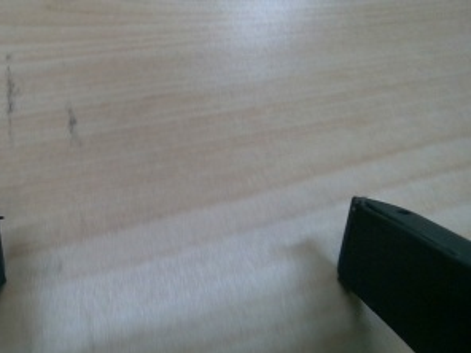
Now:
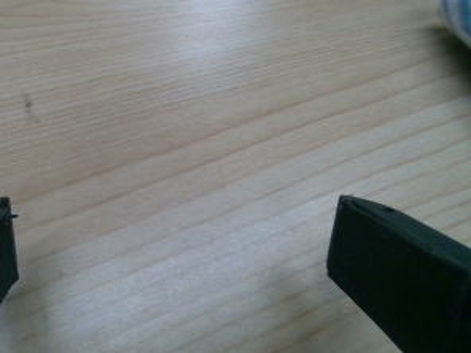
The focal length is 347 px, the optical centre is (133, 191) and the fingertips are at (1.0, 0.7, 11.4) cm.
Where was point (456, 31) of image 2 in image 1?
out of view
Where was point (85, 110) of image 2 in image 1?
[137, 135]
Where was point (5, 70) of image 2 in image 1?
[50, 77]
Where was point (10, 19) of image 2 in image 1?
[61, 17]
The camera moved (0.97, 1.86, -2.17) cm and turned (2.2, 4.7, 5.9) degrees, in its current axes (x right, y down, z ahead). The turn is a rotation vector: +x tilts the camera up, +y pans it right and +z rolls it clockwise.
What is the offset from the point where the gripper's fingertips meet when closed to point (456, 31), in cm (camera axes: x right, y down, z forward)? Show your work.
Match in image 1: out of view, so can't triangulate
Estimated depth ≈ 14.9 cm
Right of the camera = (x - centre x) · depth / focal length = (456 - 133) · 14.9 / 347 = 13.9 cm
Down from the camera = (y - centre y) · depth / focal length = (31 - 191) · 14.9 / 347 = -6.9 cm
From the fingertips = (right, down, depth) - fingertips = (13.9, -6.9, 14.9) - (1.0, 0.7, 11.4) = (12.9, -7.6, 3.5) cm
Would the fingertips close on that exact spot? no
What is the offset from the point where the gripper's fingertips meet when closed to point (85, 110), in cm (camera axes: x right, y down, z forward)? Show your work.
Match in image 1: (137, 135)
Lens distortion: small
Corrected for the turn = (137, 135) rotated by (-2.2, -4.7, -5.9) degrees = (104, 150)
Disparity in y = 150 - 110 = 40 px
Pixels from centre = 150 - 191 = -41 px
Depth = (focal length · move down - pixels from centre · move ahead) / disparity = (347 · 1.86 - (-41) · (-2.17)) / 40 = (645.42 - 88.97) / 40 = 556.45 / 40 = 13.9 cm
Right of the camera = (x - centre x) · depth / focal length = (85 - 133) · 13.9 / 347 = -1.9 cm
Down from the camera = (y - centre y) · depth / focal length = (110 - 191) · 13.9 / 347 = -3.2 cm
From the fingertips = (right, down, depth) - fingertips = (-1.9, -3.2, 13.9) - (1.0, 0.7, 11.4) = (-2.9, -3.9, 2.5) cm
Would the fingertips close on that exact spot? no
